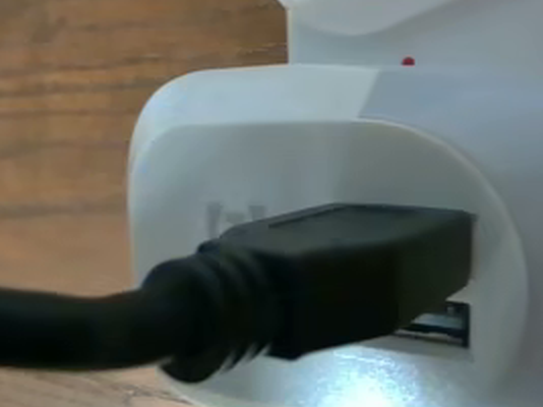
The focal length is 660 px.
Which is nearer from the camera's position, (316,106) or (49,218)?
(316,106)

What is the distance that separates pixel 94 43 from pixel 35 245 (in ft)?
0.199

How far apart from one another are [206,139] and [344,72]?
0.062ft

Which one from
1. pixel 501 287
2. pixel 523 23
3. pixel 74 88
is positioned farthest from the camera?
pixel 74 88

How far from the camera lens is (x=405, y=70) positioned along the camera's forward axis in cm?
8.2

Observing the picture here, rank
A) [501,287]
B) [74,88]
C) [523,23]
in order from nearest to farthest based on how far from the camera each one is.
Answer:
[501,287] < [523,23] < [74,88]

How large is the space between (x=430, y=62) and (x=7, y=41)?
12.6 cm

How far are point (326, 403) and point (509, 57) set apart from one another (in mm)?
54

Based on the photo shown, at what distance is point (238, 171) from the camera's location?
0.270 ft

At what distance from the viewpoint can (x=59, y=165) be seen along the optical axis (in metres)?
0.175

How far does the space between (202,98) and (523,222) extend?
0.042 m

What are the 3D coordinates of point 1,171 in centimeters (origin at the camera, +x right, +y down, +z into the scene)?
(-7.9, -0.9, 18.6)

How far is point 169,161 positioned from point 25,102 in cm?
10.7

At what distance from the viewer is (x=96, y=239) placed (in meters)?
0.173

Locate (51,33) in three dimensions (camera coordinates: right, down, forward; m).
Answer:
(-0.058, -0.045, 0.170)

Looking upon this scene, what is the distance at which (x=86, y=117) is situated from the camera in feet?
0.553

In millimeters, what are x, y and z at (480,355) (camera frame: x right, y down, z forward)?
(22, 16, 72)

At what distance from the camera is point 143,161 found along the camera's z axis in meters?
0.091

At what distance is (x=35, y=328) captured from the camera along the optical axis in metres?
0.038

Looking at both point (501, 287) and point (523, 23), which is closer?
point (501, 287)

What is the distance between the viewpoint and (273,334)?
0.155 feet

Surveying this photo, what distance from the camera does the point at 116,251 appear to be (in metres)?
0.170

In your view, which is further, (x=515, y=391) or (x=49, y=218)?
(x=49, y=218)
